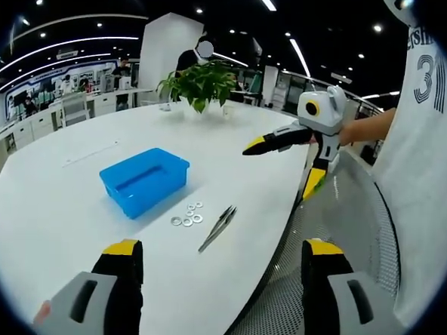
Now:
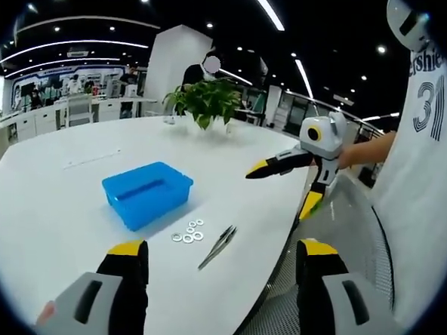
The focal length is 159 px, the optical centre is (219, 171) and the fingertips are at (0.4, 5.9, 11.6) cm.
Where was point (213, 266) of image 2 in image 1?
[214, 249]
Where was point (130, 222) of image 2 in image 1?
[129, 211]
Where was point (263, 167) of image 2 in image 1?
[261, 143]
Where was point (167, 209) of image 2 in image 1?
[165, 194]
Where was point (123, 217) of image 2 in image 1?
[122, 206]
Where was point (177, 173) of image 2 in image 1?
[175, 157]
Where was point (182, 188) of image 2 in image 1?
[179, 171]
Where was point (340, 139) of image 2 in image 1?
[340, 114]
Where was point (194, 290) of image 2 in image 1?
[195, 274]
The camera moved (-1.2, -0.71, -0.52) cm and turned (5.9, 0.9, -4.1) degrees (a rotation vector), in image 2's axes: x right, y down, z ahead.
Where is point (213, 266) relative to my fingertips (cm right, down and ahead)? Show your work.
Same point in image 1: (214, 249)
Lens distortion: too large to triangulate
Depth by eye ≈ 21.7 cm
Right of the camera ≈ -0.8 cm
Down from the camera ≈ 14.9 cm
Offset = (right, down, depth) - fingertips = (-0.8, 14.9, 21.7) - (0.4, 5.9, 11.6) = (-1.2, 9.0, 10.1) cm
Between the fingers? no
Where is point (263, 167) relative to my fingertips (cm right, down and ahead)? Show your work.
Same point in image 1: (261, 143)
Lens distortion: small
With the camera's turn undone = (261, 143) rotated by (-5.9, -0.9, 4.1) degrees = (259, 163)
Disparity in x = 259 - 263 = -4 px, too small to triangulate
Depth by eye ≈ 25.8 cm
Right of the camera ≈ 7.5 cm
Down from the camera ≈ -0.7 cm
Offset = (right, down, depth) - fingertips = (7.5, -0.7, 25.8) - (0.4, 5.9, 11.6) = (7.1, -6.6, 14.2) cm
Between the fingers? no
